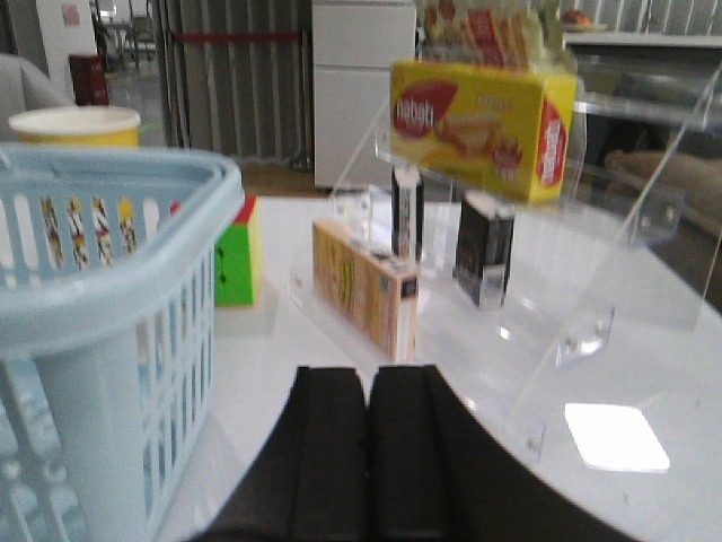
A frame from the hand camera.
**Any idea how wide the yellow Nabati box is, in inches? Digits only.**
3.8

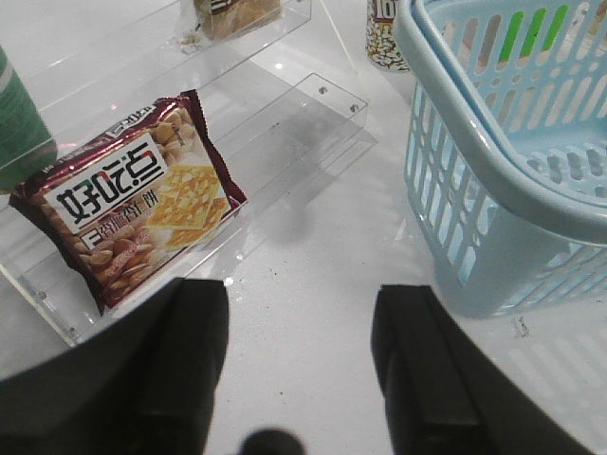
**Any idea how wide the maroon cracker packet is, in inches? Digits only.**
5.4

